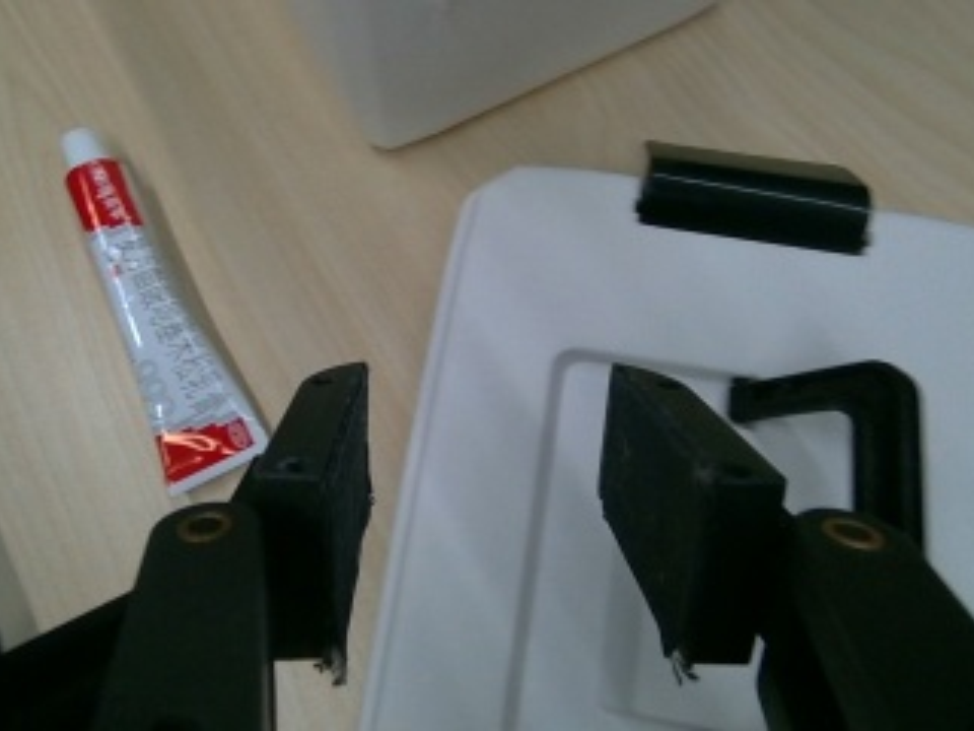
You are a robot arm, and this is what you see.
more distant: the black handle near x=844, y=403 or the black clip near x=753, y=196:
the black clip
length estimate for the black clip near x=753, y=196:
2.6 in
